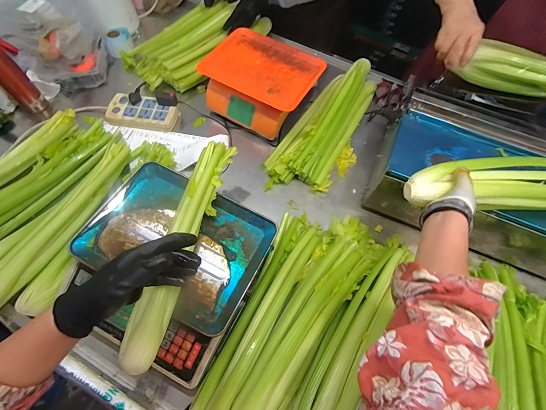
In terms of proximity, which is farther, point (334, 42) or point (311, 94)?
point (334, 42)

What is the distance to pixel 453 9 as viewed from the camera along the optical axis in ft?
1.962

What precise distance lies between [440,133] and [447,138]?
2.0 cm

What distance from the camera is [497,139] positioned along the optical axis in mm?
613

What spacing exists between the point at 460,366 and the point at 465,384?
0.015 meters

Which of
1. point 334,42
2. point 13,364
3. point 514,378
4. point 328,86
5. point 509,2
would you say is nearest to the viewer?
point 13,364

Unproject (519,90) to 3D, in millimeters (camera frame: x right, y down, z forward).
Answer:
(548, -255, 617)

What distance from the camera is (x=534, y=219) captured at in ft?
1.714

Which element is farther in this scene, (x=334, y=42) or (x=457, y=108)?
(x=334, y=42)

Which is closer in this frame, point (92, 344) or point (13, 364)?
point (13, 364)

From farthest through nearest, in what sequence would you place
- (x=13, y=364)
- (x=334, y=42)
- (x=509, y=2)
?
(x=334, y=42), (x=509, y=2), (x=13, y=364)

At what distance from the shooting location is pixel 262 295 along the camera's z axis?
1.768 feet

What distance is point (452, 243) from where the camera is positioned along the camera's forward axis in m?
0.371

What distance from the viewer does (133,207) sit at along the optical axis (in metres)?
0.556

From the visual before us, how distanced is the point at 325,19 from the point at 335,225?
72.3 cm

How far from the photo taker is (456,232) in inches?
14.93

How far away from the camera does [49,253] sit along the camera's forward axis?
0.562m

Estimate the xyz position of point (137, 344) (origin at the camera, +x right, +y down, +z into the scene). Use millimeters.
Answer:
(-198, 203, 404)

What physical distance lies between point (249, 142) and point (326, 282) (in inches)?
17.75

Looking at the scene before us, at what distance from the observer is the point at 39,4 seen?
687mm

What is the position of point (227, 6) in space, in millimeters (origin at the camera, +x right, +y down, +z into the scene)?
(-141, -615, 859)

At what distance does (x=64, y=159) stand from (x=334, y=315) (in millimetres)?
711

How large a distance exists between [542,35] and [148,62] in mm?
980
